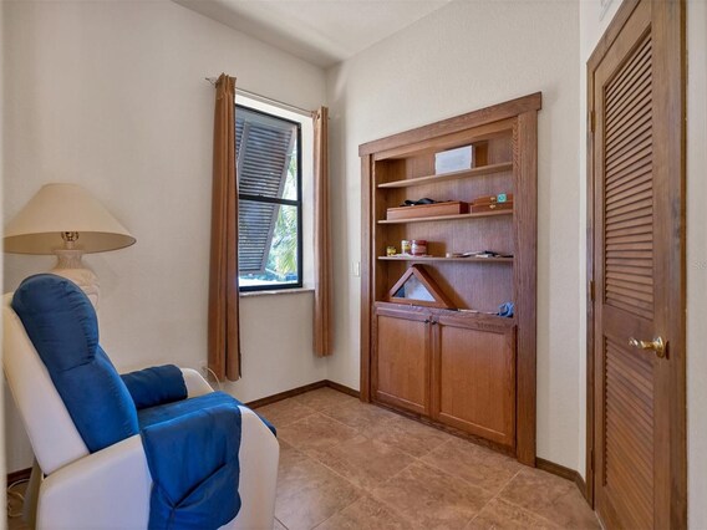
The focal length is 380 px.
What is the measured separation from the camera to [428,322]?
2808mm

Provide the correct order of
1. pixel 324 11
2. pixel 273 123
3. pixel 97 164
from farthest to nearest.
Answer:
pixel 273 123 > pixel 324 11 > pixel 97 164

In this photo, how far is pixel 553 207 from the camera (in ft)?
7.30

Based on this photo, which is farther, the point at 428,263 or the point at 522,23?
the point at 428,263

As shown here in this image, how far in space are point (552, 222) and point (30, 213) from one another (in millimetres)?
2737

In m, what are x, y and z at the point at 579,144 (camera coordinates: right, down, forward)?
(1.21, -0.65, 2.10)

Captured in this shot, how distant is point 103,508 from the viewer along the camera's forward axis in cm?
113

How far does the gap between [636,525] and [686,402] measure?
64 cm

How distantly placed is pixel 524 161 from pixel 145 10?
104 inches

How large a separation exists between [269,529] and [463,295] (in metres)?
1.92

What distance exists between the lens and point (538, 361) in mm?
2292

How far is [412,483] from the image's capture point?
207 centimetres

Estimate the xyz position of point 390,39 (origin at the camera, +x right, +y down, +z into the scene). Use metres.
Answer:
(0.29, -1.81, 3.07)

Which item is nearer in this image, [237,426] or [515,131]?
[237,426]

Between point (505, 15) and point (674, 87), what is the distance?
167 centimetres

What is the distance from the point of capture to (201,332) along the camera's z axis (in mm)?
2765

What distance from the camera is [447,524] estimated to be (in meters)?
1.76

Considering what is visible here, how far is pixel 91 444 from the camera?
3.92ft

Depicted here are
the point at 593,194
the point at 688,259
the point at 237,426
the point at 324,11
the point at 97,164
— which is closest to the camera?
the point at 688,259

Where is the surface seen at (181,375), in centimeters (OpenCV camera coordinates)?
(-93, 59, 201)

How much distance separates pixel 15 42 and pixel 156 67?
0.74 meters

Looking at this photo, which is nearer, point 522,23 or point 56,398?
point 56,398

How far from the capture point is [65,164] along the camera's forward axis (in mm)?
2159
